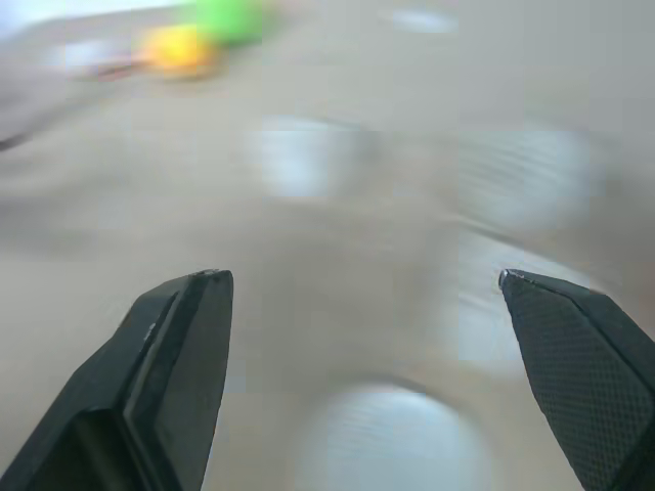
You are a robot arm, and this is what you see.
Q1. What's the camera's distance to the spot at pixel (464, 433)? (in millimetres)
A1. It's 141 millimetres away.

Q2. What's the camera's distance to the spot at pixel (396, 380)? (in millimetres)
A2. It's 165 millimetres away.

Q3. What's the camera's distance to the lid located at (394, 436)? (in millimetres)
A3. It's 149 millimetres away.

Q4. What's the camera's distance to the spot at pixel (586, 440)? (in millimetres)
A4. It's 69 millimetres away.

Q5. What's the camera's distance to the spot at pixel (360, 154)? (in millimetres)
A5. It's 275 millimetres away.

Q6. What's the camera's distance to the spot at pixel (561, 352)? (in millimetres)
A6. It's 77 millimetres away.

